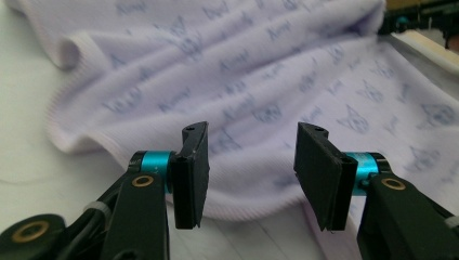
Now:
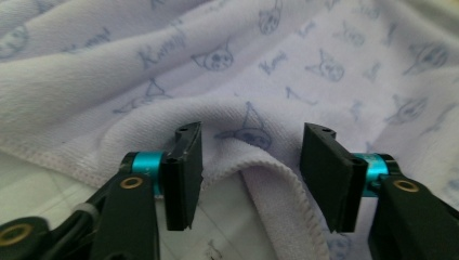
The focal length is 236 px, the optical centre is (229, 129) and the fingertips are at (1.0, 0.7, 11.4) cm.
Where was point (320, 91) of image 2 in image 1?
[350, 142]
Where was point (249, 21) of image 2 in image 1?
[294, 84]
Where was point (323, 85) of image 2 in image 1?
[352, 136]
